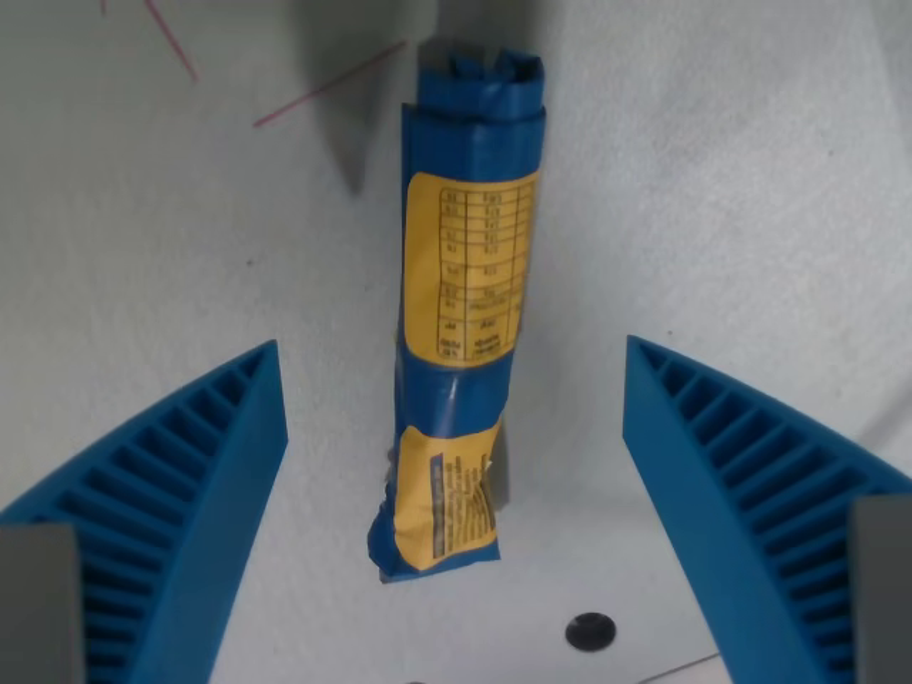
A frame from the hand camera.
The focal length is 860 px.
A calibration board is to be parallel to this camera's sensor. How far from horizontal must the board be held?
26°

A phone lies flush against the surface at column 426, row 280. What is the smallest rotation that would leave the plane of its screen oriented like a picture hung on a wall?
56°

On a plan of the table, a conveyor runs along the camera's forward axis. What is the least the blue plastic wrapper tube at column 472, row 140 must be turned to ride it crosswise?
87°

